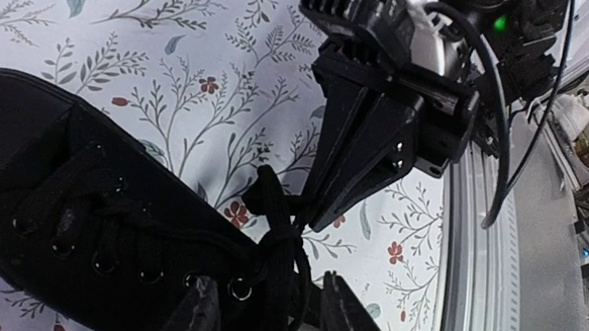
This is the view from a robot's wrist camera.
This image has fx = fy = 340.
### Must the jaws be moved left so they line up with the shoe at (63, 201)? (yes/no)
yes

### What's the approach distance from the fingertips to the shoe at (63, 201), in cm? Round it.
roughly 2 cm

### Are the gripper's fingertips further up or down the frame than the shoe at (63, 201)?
down

